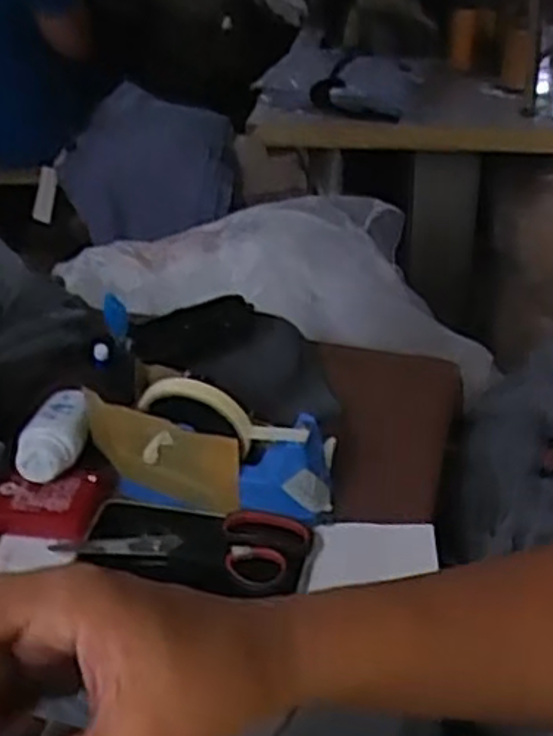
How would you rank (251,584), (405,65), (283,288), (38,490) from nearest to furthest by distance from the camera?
(251,584) → (38,490) → (283,288) → (405,65)

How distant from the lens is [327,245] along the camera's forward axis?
1039 millimetres

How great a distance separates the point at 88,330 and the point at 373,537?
13.17 inches

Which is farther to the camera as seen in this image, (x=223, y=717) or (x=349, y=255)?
(x=349, y=255)

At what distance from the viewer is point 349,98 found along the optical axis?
1.437m

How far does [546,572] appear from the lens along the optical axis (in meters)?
0.346

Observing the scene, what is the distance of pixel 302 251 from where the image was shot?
100.8 centimetres

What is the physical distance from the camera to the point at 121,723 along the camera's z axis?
0.249 m

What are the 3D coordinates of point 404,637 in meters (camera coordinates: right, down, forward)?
(0.046, 0.097, 0.314)

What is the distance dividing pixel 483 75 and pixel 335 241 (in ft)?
2.231

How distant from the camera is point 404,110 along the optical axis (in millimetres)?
1418

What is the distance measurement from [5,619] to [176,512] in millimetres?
424

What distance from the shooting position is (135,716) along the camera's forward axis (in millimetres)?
251

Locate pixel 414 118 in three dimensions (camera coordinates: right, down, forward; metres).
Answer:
(0.221, -0.400, 1.412)

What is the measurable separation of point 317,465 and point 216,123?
148.3cm

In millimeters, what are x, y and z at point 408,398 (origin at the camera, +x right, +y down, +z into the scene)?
(116, 26, 766)

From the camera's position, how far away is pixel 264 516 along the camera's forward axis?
0.647m

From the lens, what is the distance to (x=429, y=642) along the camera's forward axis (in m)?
0.316

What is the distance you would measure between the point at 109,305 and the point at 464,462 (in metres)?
0.338

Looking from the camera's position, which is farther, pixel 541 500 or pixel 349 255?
pixel 349 255

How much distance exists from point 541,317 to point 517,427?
2.366ft

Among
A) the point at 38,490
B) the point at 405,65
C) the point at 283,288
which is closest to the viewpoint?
the point at 38,490
